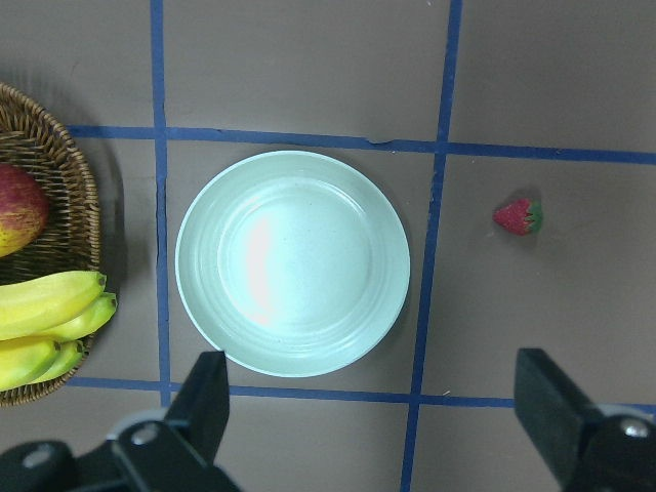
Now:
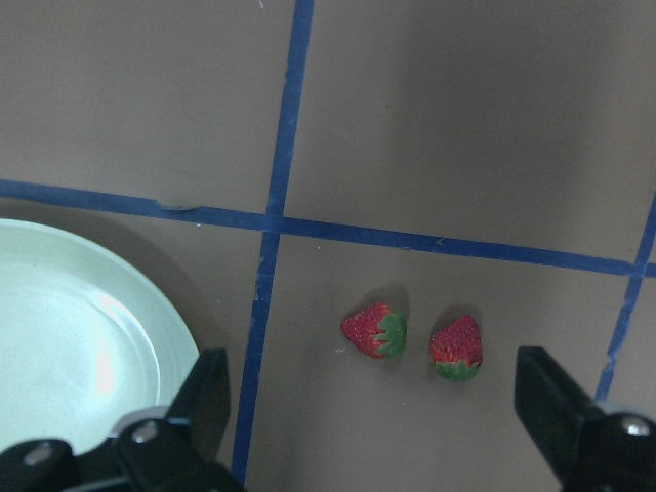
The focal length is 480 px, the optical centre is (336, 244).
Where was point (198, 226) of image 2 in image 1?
[393, 152]
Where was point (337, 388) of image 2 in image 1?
[490, 263]
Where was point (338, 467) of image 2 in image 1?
[493, 323]
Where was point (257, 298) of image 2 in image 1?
[432, 200]
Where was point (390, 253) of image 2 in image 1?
[522, 162]
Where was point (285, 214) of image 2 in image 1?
[449, 140]
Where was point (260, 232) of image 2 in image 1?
[433, 153]
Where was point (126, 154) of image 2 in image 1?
[348, 109]
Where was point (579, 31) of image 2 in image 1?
out of view
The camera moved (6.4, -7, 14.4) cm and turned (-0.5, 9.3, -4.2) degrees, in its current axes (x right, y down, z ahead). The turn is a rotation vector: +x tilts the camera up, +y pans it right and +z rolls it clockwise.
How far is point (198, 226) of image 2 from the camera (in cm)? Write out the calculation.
Match in image 1: (393, 152)
Lens distortion: small
Corrected for the turn = (393, 152) rotated by (0.5, -9.3, 4.2) degrees = (322, 150)
Shift in x = 322 - 198 = 124 px
Pixels from centre = 322 - 336 = -14 px
Depth = (focal length * move right - pixels from centre * move ahead) / shift = (480 * 6.4 - (-14) * 14.4) / 124 = (3072 - (-201.6)) / 124 = 3273.6 / 124 = 26.4 cm
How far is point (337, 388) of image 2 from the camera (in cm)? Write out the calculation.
Match in image 1: (490, 263)
Lens distortion: small
Corrected for the turn = (490, 263) rotated by (0.5, -9.3, 4.2) degrees = (406, 266)
Shift in y = 266 - 388 = -122 px
Pixels from centre = 266 - 244 = 22 px
Depth = (focal length * move down - pixels from centre * move ahead) / shift = (480 * (-7) - 22 * 14.4) / (-122) = (-3360 - 316.8) / (-122) = -3676.8 / (-122) = 30.1 cm
